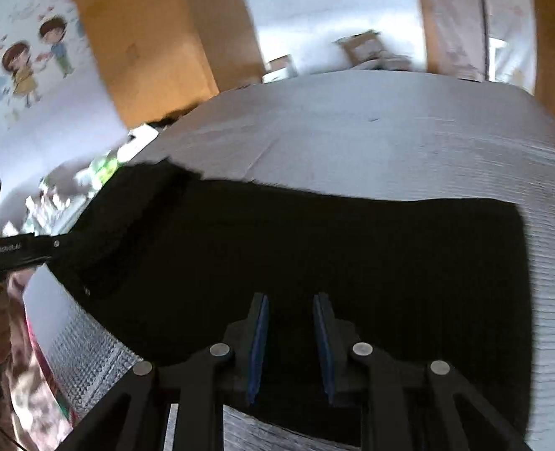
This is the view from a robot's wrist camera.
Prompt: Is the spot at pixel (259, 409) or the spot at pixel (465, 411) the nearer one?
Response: the spot at pixel (465, 411)

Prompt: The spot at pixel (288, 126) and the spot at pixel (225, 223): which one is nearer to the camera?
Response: the spot at pixel (225, 223)

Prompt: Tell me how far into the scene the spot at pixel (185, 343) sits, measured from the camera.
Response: approximately 12.6 cm

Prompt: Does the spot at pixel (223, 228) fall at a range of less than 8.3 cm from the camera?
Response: nope

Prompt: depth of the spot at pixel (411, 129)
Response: approximately 25.4 cm

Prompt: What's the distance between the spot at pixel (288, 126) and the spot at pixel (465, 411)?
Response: approximately 35.1 cm

